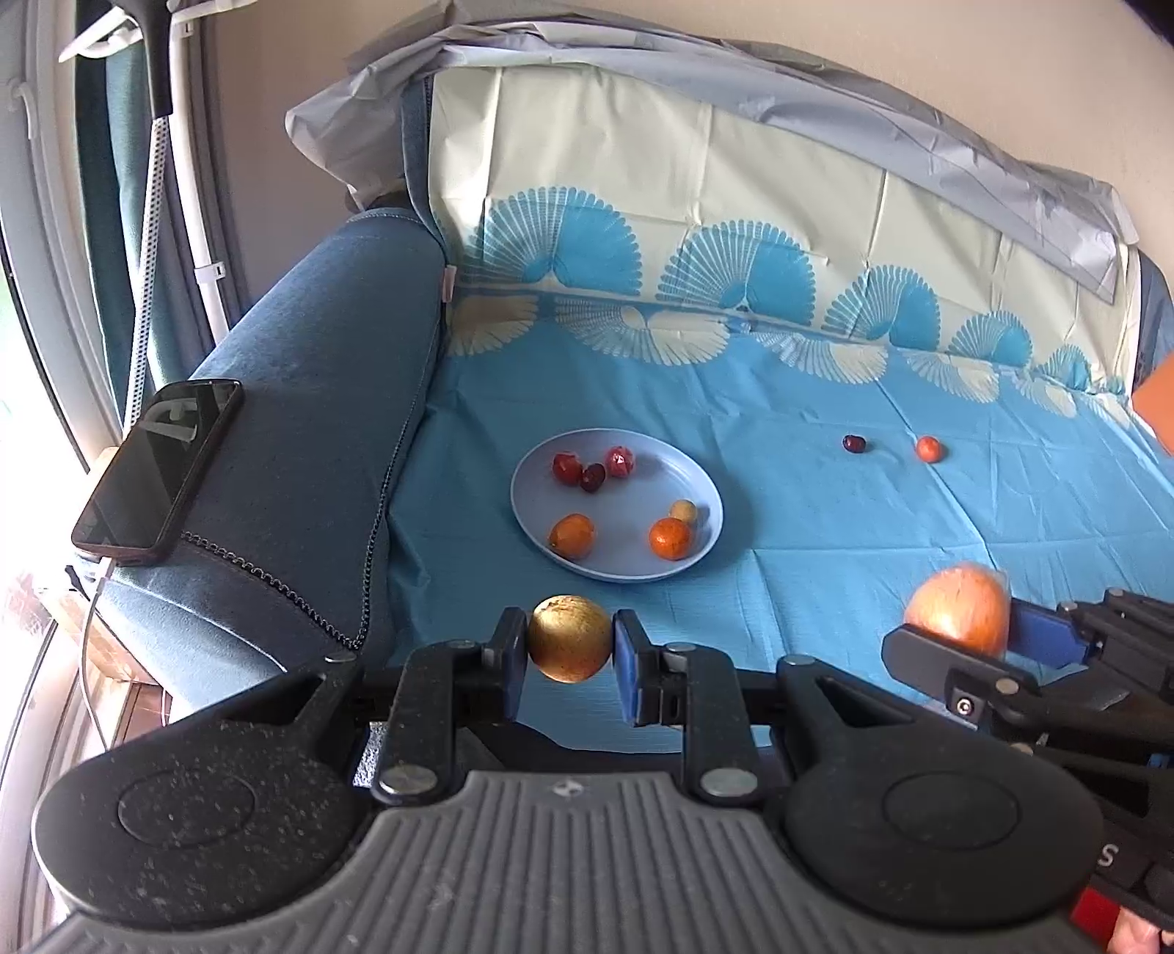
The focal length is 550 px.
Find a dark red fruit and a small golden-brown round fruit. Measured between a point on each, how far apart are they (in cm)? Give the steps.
Dark red fruit: at (593, 478), depth ≈ 53.3 cm
Small golden-brown round fruit: at (569, 641), depth ≈ 13.1 cm
Difference across the image ≈ 5.2 cm
Depth difference = 53.3 - 13.1 = 40.2 cm
Straight-line distance = √(difference across the image² + depth difference²) = √(5.2² + 40.2²) = 40.5 cm
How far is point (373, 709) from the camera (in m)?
0.091
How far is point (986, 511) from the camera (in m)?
0.569
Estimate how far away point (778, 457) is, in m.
0.613
